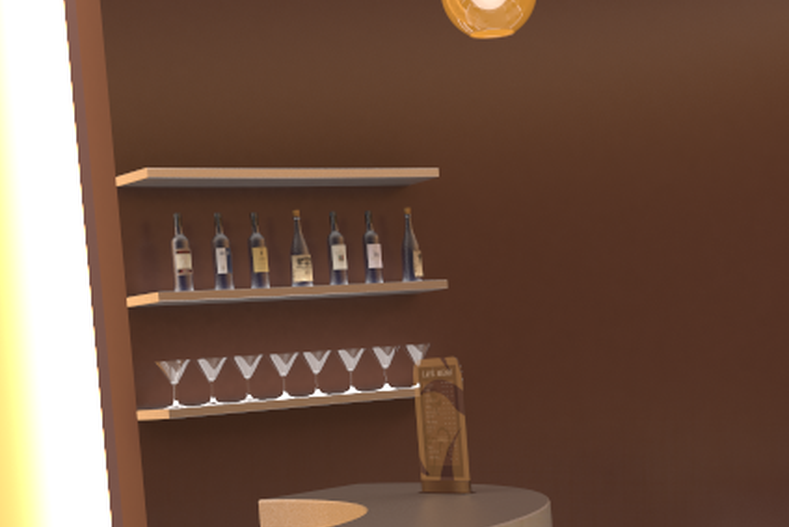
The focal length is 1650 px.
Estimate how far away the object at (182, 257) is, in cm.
612.2
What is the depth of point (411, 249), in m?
6.645
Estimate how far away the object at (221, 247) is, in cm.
622.8
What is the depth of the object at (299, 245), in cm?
643.3
